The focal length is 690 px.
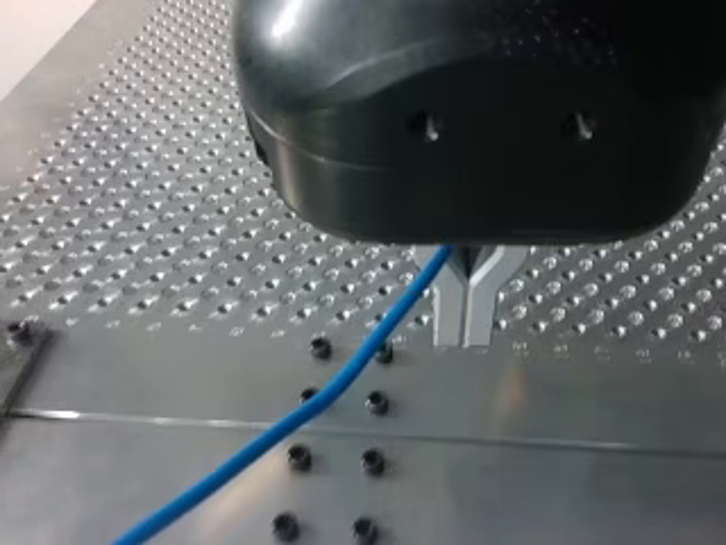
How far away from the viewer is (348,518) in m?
0.267

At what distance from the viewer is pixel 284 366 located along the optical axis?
326mm

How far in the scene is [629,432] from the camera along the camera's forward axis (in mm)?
294

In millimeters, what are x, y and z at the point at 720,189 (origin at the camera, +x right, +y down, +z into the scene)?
(230, -54, 432)

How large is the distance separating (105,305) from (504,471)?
215 millimetres

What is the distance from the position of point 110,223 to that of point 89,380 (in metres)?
0.117

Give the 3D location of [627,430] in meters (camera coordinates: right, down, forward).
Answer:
(0.116, 0.070, 0.295)

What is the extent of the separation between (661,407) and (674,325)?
2.21 inches

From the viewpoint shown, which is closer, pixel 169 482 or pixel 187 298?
pixel 169 482

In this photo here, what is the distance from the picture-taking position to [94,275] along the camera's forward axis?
1.227 feet

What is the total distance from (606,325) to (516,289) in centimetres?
5.1

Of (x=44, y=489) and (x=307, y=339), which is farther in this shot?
(x=307, y=339)

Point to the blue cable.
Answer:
(300, 414)

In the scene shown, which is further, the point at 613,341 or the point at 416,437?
the point at 613,341

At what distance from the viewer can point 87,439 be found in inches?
11.73

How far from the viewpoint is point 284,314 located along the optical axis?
1.153ft

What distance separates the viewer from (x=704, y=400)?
1.005ft

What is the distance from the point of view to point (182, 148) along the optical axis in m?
0.466
